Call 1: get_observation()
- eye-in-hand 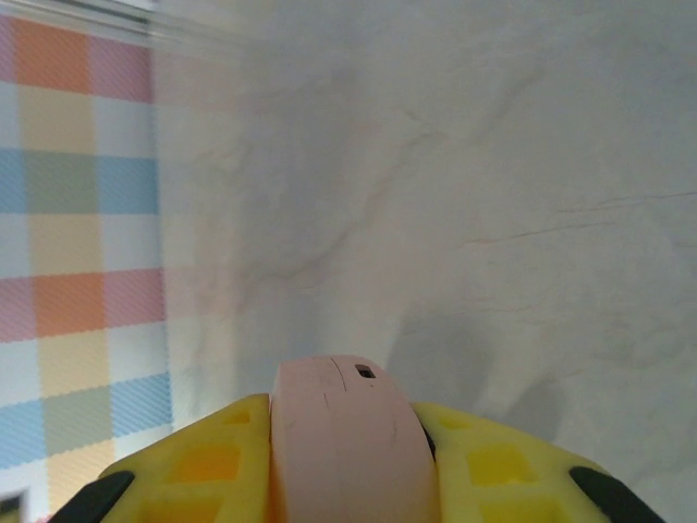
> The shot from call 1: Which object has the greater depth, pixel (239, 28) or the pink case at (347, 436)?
pixel (239, 28)
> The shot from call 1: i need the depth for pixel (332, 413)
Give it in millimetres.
73 mm
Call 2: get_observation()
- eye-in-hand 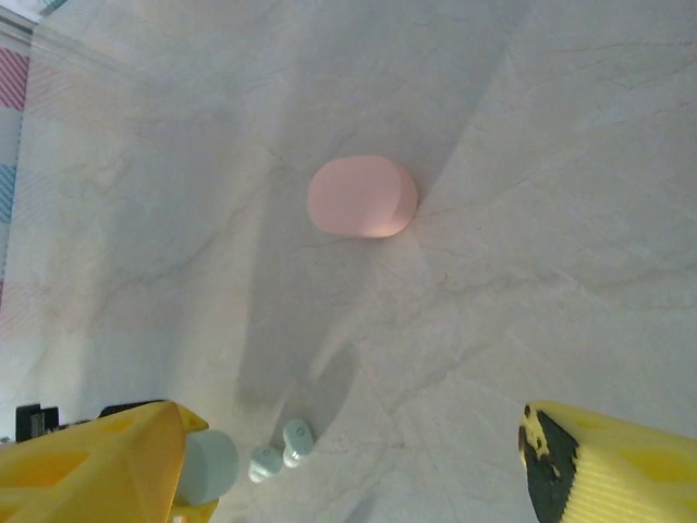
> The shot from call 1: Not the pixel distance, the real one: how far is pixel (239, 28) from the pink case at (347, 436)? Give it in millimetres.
403 mm
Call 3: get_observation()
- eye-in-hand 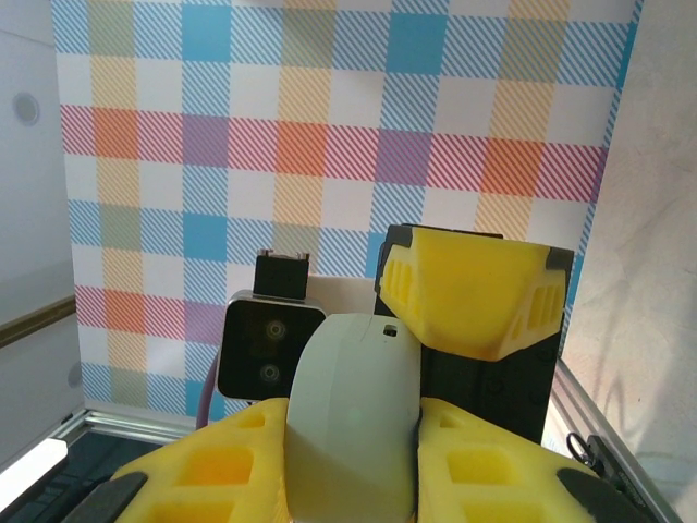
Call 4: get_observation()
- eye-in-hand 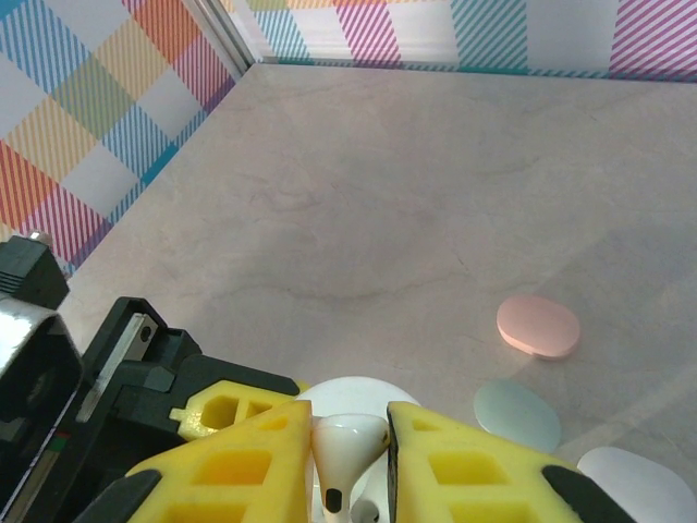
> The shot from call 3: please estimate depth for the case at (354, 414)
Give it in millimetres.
79 mm
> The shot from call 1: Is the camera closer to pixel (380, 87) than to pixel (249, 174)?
yes
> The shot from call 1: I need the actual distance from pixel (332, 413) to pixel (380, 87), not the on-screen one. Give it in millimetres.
210 mm
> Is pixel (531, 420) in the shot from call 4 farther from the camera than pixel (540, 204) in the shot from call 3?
no
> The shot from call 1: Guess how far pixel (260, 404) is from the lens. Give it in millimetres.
85 mm
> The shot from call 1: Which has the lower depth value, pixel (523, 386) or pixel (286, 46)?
pixel (523, 386)
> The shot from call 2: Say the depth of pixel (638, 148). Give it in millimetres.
169 mm
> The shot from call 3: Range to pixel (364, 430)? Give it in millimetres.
78 mm
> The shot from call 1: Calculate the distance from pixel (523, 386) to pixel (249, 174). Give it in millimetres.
290 mm
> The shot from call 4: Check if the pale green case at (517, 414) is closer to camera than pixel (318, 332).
yes
